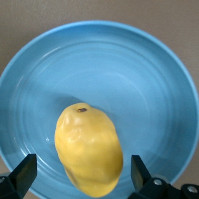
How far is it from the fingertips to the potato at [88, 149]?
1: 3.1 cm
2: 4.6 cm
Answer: 2
